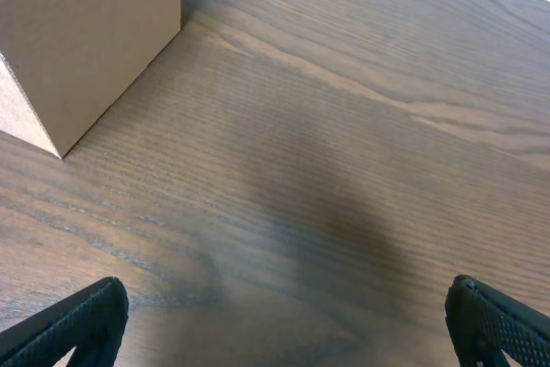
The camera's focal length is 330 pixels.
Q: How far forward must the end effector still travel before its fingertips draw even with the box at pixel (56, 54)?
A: about 89 millimetres
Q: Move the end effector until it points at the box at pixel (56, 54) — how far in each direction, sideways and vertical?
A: left: 105 millimetres; up: 62 millimetres
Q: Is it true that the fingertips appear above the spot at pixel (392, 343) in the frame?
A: yes
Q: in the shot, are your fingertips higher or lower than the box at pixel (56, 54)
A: lower
